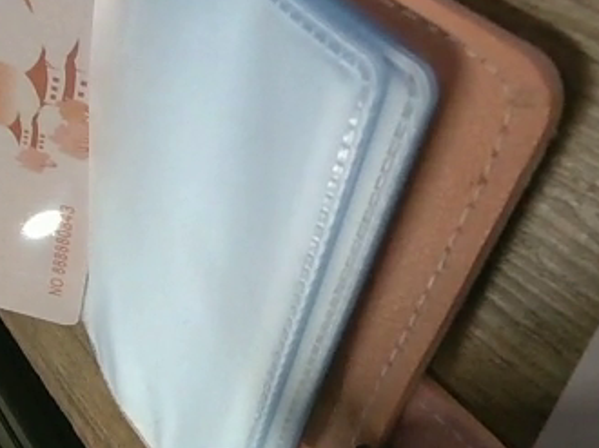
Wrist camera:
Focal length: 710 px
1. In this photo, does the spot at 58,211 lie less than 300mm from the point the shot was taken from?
Yes
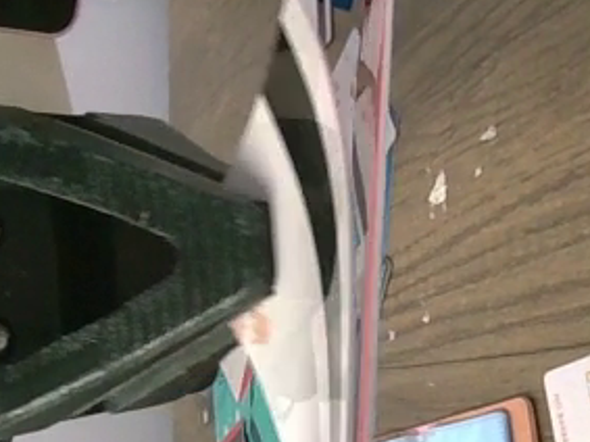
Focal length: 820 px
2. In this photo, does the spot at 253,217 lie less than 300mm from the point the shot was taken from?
Yes
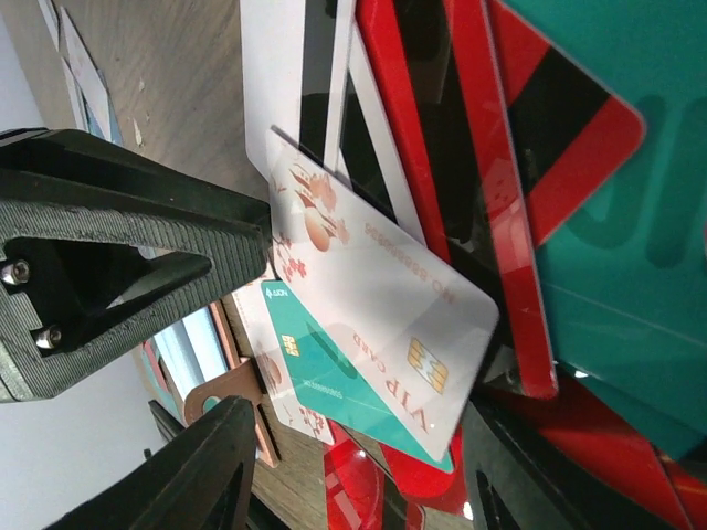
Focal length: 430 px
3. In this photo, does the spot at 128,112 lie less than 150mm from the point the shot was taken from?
No
